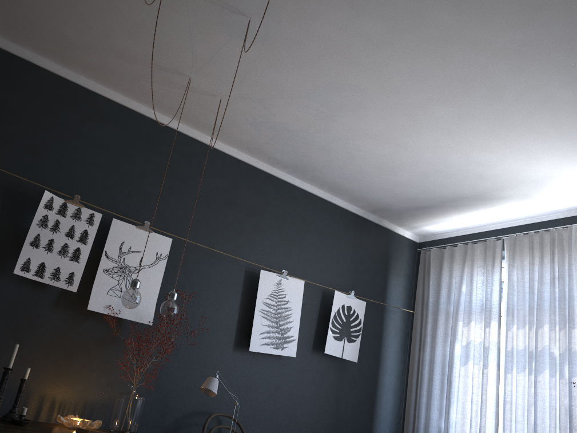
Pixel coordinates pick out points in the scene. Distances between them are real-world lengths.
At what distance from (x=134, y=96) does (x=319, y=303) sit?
2.35 metres

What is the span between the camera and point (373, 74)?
306 centimetres

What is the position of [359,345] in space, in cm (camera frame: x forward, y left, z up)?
(466, -65, -119)

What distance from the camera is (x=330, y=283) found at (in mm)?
4723

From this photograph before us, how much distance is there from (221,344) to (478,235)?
2743 millimetres

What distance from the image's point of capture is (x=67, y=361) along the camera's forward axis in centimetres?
327

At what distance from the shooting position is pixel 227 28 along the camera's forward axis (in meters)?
2.90

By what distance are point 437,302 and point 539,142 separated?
2.00 metres

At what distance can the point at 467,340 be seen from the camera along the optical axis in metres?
4.51

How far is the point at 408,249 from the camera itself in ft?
18.0

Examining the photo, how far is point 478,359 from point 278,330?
5.79 ft

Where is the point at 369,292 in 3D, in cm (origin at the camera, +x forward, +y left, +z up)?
(501, -80, -75)

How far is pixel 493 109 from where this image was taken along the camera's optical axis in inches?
125

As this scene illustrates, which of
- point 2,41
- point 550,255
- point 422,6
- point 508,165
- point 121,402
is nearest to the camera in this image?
point 422,6

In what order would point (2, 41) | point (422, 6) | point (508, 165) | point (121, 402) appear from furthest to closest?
point (508, 165), point (2, 41), point (121, 402), point (422, 6)

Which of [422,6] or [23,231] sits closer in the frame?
[422,6]

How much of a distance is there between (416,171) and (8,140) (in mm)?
2983

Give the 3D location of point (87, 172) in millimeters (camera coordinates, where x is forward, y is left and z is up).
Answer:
(3566, 1413, 309)

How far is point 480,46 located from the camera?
2.69m

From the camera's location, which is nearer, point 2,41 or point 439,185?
point 2,41

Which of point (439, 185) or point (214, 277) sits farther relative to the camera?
point (439, 185)

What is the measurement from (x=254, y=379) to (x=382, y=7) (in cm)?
289

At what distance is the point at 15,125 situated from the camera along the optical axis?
3.34 metres
